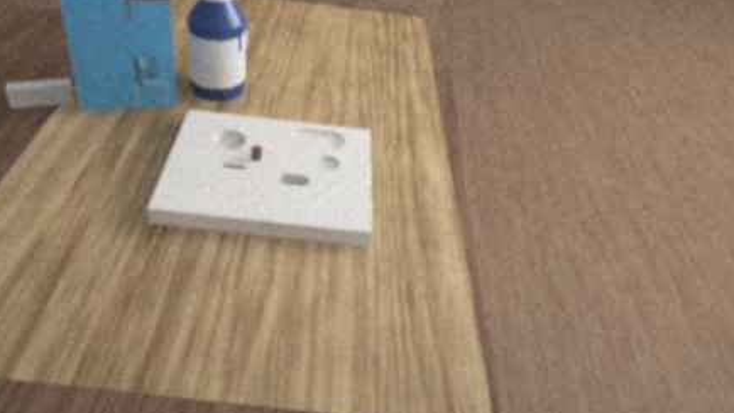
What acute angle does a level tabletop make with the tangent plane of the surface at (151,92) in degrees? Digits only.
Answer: 90
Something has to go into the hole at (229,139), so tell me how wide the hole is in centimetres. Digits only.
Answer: 3
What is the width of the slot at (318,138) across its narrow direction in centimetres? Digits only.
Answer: 3
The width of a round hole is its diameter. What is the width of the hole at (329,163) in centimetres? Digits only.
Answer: 2
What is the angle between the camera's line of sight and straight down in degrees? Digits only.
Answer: 47
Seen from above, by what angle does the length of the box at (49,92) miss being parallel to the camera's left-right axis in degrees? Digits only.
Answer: 22
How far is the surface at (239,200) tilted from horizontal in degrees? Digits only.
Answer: 0
